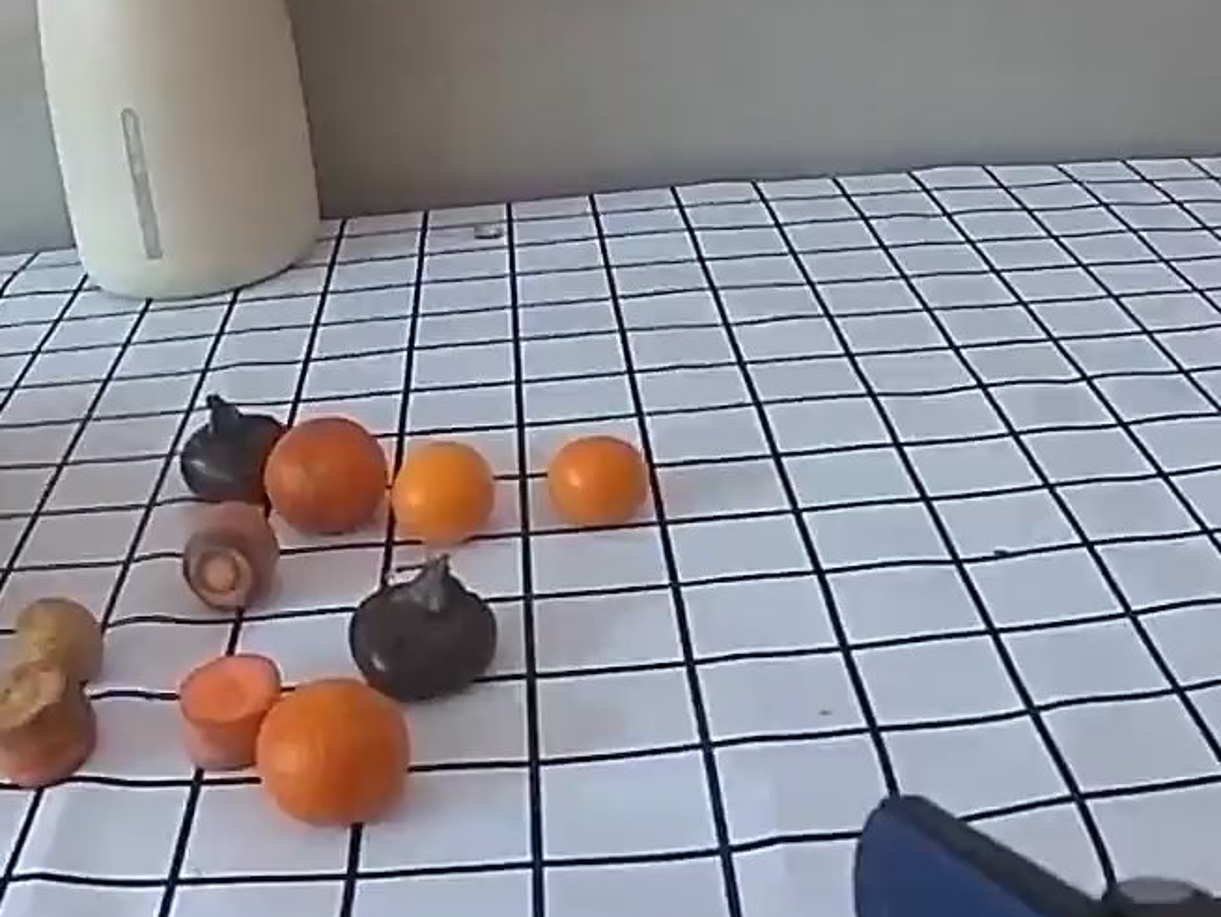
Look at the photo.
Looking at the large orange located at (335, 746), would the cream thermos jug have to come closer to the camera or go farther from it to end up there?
Closer.
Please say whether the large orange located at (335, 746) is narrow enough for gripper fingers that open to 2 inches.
Yes.
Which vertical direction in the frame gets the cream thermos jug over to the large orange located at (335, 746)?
Down.
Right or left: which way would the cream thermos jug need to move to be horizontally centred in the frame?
Right.
